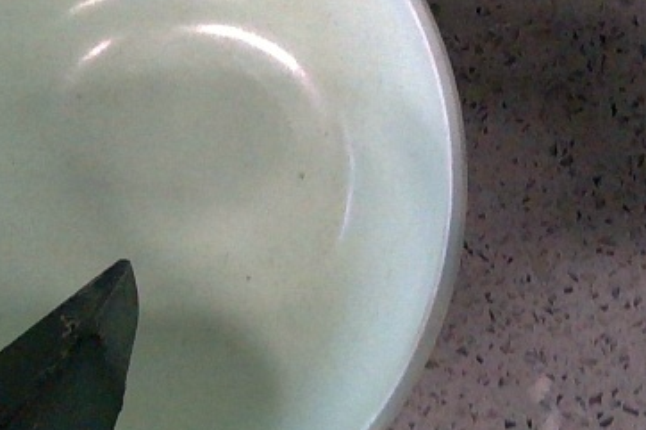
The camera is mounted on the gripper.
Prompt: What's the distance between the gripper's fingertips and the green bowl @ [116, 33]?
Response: 111 millimeters

